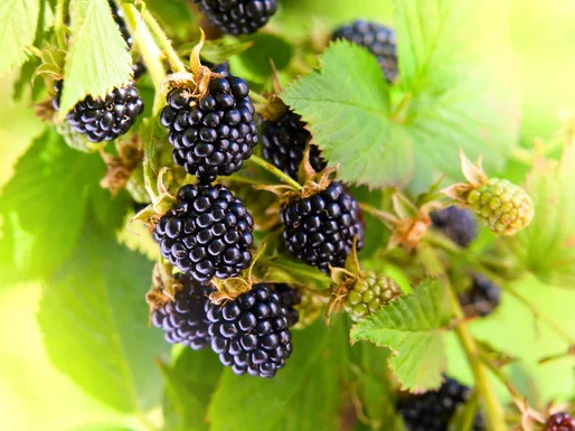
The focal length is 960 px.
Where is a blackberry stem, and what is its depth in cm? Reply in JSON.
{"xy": [276, 172], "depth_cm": 21.7}
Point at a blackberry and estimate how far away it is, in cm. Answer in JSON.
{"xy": [211, 128], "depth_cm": 19.9}
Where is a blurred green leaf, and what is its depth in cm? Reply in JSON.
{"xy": [105, 322], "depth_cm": 28.1}
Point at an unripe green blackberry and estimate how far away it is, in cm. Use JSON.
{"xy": [501, 206], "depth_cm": 22.9}
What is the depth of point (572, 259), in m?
0.275
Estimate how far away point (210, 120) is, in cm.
19.9
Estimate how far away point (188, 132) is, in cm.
20.0
